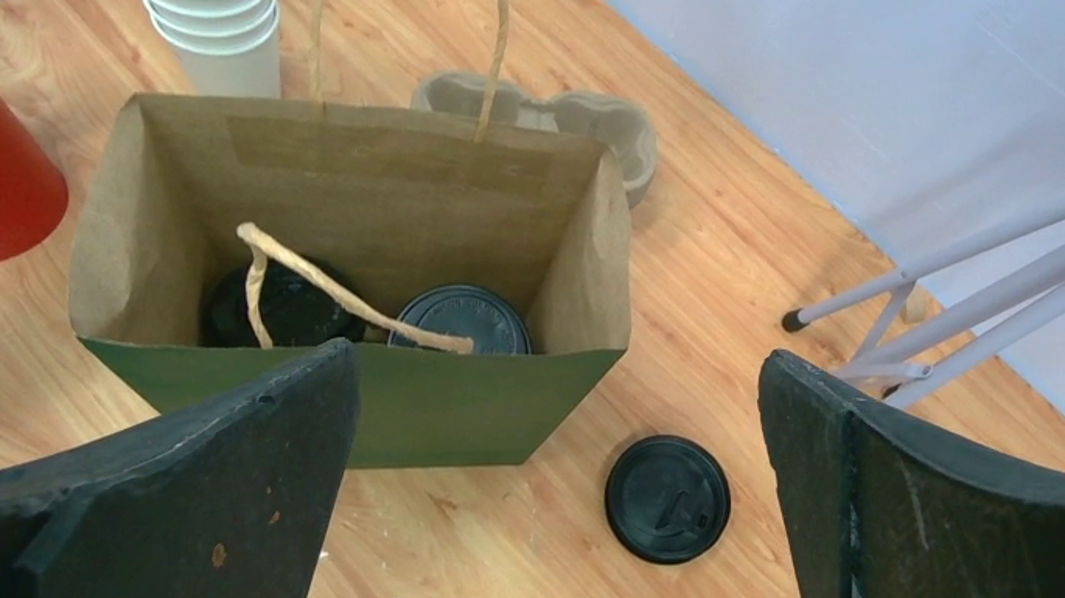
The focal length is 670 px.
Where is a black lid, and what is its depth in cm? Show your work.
Pixel: (666, 490)
Edge pixels: (622, 454), (712, 544)
Size in the image = √((712 - 622)² + (544 - 454)²) = 127 px
Physical size ≈ 9.3 cm
Depth = focal length · physical size / size in the image = 670 · 9.3 / 127 = 49.1 cm
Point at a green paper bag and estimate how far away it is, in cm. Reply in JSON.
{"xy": [423, 208], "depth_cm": 37.4}
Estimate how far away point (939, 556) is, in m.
0.072
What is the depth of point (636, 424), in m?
0.555
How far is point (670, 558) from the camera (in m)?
0.488
